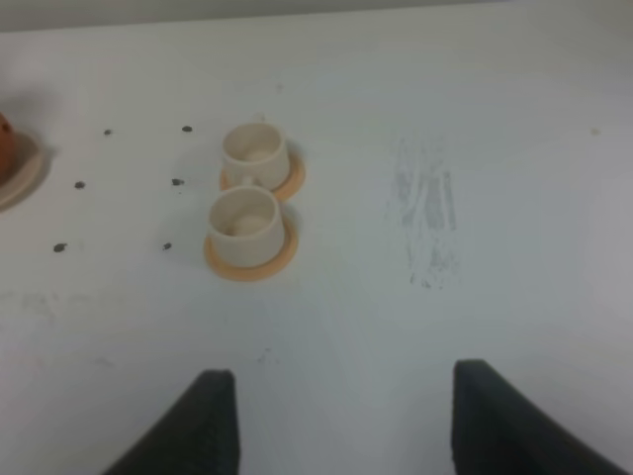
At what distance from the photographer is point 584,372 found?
0.376 m

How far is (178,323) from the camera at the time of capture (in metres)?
0.429

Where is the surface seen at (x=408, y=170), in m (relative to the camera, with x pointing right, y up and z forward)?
(0.081, 0.061, 0.509)

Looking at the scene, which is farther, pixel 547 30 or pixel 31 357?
pixel 547 30

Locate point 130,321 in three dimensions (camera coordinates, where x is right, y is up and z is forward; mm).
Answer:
(-134, -58, 434)

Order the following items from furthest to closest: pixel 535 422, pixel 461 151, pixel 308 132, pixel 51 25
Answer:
pixel 51 25, pixel 308 132, pixel 461 151, pixel 535 422

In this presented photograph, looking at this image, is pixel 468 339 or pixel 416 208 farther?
pixel 416 208

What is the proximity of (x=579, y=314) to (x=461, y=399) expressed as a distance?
1.087 ft

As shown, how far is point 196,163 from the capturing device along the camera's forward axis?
54.1cm

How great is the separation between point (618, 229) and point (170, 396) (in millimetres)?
343

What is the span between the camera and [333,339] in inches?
16.06

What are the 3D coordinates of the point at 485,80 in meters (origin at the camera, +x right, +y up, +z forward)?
(0.165, 0.156, 0.580)

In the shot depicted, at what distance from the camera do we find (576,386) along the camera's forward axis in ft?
1.217

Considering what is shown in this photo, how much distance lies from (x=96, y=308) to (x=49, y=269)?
61mm

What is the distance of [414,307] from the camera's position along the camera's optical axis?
16.49 inches

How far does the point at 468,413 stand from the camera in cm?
10.5

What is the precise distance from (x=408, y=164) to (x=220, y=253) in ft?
0.604

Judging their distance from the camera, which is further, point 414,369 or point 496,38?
point 496,38

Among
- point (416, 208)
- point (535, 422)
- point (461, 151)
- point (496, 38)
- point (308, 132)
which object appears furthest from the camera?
point (496, 38)

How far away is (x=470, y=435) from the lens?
106mm

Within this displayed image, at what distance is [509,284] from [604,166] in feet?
0.488

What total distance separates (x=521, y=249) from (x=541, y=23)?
316 millimetres

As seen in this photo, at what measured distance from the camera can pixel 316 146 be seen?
541mm
